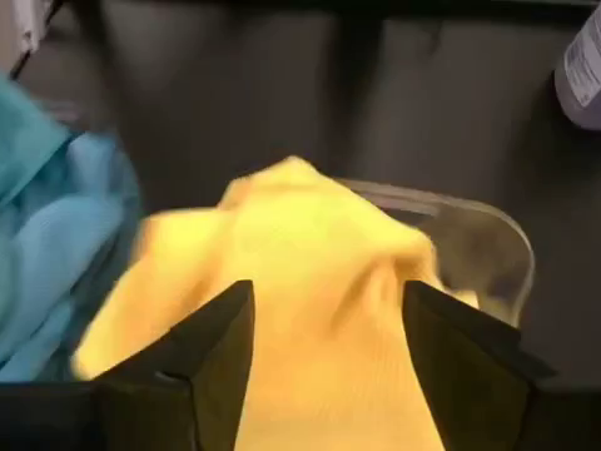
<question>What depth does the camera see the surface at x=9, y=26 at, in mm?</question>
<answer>Approximately 465 mm.</answer>
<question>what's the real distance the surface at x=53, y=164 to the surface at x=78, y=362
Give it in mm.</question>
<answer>approx 149 mm</answer>
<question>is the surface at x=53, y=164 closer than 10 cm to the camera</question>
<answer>No</answer>
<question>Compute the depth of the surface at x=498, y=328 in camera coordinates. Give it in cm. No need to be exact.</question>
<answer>That's 8 cm.</answer>
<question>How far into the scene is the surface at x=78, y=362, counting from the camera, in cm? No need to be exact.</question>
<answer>Around 16 cm.</answer>
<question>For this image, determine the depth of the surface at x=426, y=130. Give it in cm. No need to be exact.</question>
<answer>The surface at x=426, y=130 sits about 39 cm away.</answer>
